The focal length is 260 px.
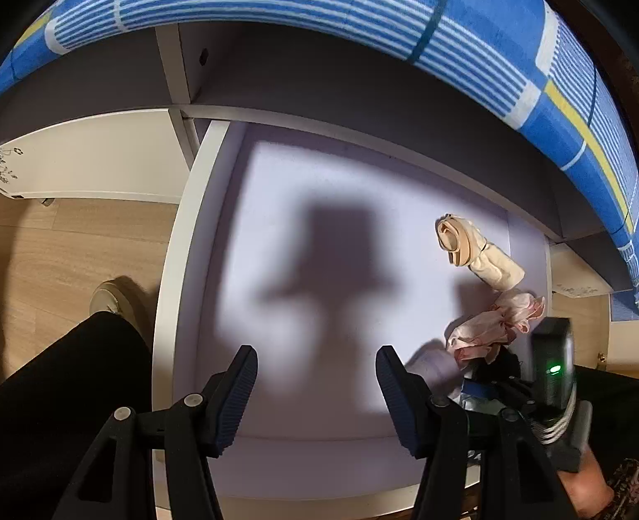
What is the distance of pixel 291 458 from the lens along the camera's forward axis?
182 millimetres

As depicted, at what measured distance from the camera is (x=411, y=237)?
29.5cm

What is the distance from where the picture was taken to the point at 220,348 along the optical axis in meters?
0.218

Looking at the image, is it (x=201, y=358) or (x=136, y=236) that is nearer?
(x=201, y=358)

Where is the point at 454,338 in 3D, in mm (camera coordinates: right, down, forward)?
(163, 91, 266)

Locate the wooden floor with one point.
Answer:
[52, 250]

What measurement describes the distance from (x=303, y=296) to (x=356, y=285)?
5.8cm

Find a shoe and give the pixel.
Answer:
(110, 296)

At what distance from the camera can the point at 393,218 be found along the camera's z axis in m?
0.294

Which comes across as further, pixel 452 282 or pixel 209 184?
pixel 452 282

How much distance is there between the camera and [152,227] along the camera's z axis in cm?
39.5

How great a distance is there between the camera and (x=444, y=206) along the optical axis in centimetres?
32.0

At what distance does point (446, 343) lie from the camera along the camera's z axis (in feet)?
0.921

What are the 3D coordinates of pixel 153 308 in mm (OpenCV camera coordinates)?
(-288, 78, 370)

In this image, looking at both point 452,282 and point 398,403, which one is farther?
point 452,282

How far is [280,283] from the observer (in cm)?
24.5

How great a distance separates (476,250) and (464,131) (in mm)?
149

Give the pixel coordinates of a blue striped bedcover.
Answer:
(467, 38)

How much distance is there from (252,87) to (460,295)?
13.11 inches

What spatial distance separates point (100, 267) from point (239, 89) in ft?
1.377
